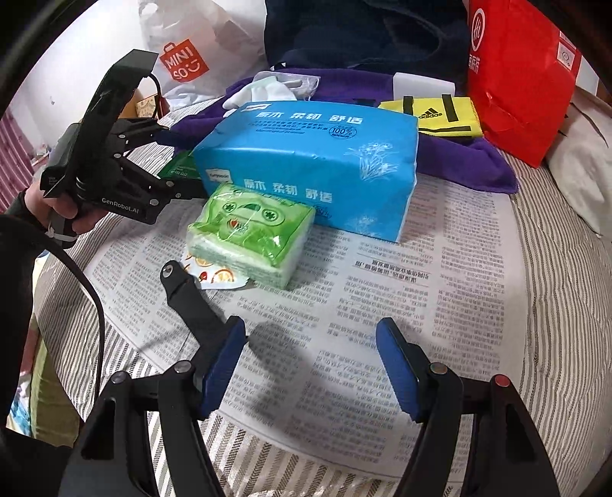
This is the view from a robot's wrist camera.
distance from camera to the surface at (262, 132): 13.8 cm
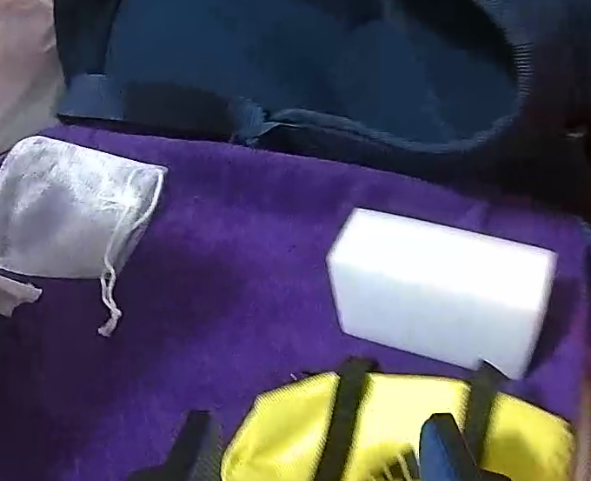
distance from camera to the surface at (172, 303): 25.4 cm
